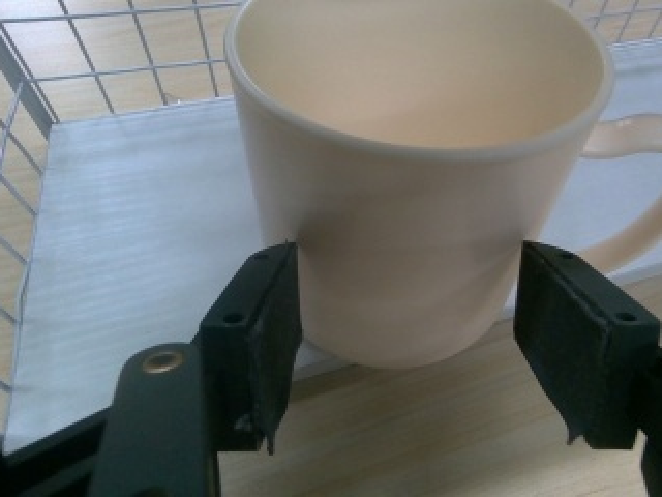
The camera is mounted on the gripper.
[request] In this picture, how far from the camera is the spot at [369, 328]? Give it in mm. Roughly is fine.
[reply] Maybe 117 millimetres.
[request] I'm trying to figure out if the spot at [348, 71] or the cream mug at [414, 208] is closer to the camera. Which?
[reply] The cream mug at [414, 208] is nearer the lens.
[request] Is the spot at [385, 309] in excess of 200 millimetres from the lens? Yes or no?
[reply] No
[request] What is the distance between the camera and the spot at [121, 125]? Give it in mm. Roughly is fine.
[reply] Roughly 222 millimetres.
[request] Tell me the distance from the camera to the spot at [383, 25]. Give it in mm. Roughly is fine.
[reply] 139 millimetres, roughly.
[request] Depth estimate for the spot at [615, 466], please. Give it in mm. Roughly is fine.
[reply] I'd say 139 millimetres.
